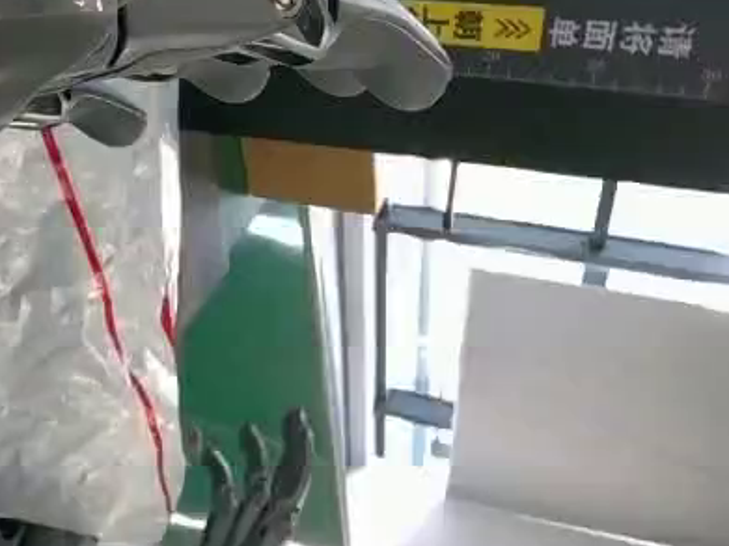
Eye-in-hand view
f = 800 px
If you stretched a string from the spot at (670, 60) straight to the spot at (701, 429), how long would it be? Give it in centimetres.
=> 268.0 centimetres
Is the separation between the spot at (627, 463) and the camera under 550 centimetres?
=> yes
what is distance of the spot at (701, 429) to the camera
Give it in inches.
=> 110.9 inches
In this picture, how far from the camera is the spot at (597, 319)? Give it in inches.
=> 107.2 inches
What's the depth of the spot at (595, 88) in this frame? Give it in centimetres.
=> 41.3 centimetres
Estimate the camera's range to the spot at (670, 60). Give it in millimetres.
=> 395 millimetres
